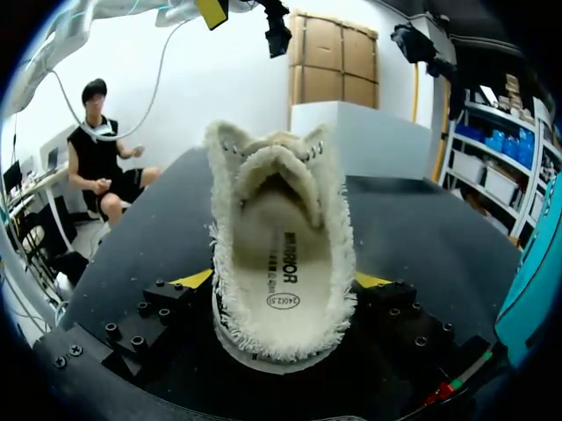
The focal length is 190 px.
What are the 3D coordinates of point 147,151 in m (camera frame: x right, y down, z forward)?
(-1.190, -0.504, 1.288)

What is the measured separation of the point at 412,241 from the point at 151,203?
34.0 centimetres

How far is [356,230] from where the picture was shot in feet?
0.611

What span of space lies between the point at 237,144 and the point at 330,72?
1494 mm

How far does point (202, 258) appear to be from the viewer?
14.2 centimetres

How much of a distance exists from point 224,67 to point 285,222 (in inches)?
60.23

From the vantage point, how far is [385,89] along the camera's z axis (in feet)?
4.373

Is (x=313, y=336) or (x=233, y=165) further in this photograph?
(x=233, y=165)

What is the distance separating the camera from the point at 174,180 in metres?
0.300

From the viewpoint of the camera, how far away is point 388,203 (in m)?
0.247

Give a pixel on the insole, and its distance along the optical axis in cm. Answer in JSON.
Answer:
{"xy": [282, 236], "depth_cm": 12.2}

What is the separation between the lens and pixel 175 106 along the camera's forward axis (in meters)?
1.167

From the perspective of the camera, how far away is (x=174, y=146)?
1.332 meters

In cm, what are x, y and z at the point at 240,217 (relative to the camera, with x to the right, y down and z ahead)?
(-2.8, 0.7, 12.7)

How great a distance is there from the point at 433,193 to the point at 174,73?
1.736 metres

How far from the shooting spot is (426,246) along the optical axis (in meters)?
0.157

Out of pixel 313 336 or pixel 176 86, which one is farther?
pixel 176 86

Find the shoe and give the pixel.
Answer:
(231,262)

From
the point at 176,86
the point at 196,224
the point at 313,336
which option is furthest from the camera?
the point at 176,86
